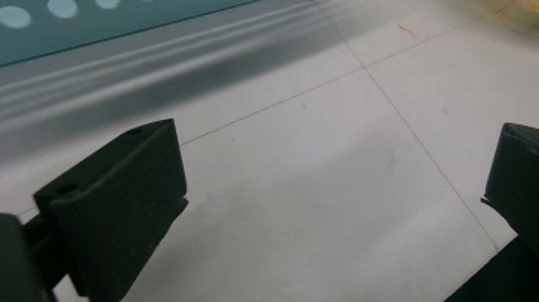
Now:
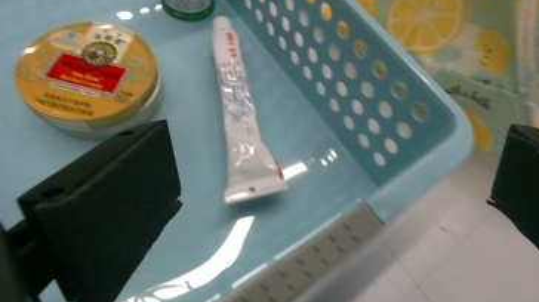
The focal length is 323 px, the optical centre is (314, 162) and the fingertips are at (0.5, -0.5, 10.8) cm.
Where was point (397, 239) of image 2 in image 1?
[349, 25]
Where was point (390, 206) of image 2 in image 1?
out of view
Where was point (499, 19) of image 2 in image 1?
out of view
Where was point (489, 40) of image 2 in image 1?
out of view
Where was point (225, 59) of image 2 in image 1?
out of view
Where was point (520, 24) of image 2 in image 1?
out of view
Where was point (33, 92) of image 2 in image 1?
out of view
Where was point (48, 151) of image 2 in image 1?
out of view
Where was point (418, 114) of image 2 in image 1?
out of view
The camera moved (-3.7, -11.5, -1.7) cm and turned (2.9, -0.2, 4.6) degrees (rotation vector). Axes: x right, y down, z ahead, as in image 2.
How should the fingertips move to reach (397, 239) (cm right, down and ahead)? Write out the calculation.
Match in image 1: (349, 25)
Lens distortion: small
Without the rotation = (349, 25) rotated by (-2.9, 0.2, -4.6) degrees = (339, 42)
Parallax in y = 42 − 239 = -197 px
Pixels from centre = 42 − 162 = -120 px
Depth = (focal length × move down − pixels from centre × move ahead) / parallax = (323 × (-11.5) − (-120) × (-1.7)) / (-197) = (-3714.5 − 204) / (-197) = -3918.5 / (-197) = 19.9 cm
Right of the camera = (x − centre x) × depth / focal length = (397 − 314) × 19.9 / 323 = 5.1 cm
Down from the camera = (y − centre y) × depth / focal length = (239 − 162) × 19.9 / 323 = 4.7 cm
Offset = (right, down, depth) − fingertips = (5.1, 4.7, 19.9) − (0.5, -0.5, 10.8) = (4.6, 5.2, 9.1) cm
Between the fingers? no
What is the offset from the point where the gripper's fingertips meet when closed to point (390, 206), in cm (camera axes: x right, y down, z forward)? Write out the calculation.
Match in image 1: out of view, so can't triangulate
Estimated depth ≈ 11.4 cm
Right of the camera = (x − centre x) × depth / focal length = (390 − 314) × 11.4 / 323 = 2.7 cm
Down from the camera = (y − centre y) × depth / focal length = (206 − 162) × 11.4 / 323 = 1.6 cm
Offset = (right, down, depth) − fingertips = (2.7, 1.6, 11.4) − (0.5, -0.5, 10.8) = (2.2, 2.1, 0.6) cm
Between the fingers? no
